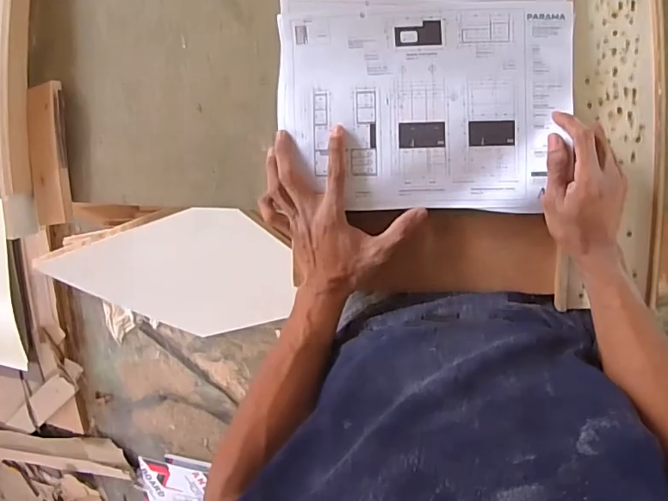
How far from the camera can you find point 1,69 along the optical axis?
57.1 cm

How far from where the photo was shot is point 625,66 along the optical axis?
1.548 ft

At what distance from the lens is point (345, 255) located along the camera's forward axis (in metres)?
0.536

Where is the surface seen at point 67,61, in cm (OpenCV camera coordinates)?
(-36.8, -23.4, 61.9)

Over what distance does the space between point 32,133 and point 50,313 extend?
1.115 m

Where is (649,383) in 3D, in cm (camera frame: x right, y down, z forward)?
(26.6, 12.5, 39.5)

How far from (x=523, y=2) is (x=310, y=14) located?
0.709ft

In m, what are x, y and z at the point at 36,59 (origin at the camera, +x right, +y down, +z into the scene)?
(-0.435, -0.247, 0.636)

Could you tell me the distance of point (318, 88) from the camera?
53.6 cm

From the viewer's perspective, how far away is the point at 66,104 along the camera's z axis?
0.631m

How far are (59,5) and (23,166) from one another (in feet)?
0.721

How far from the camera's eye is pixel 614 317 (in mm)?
441

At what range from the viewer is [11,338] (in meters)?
1.505

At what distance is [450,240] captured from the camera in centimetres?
56.5

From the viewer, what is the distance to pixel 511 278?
56.3cm

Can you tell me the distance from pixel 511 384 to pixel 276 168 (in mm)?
314
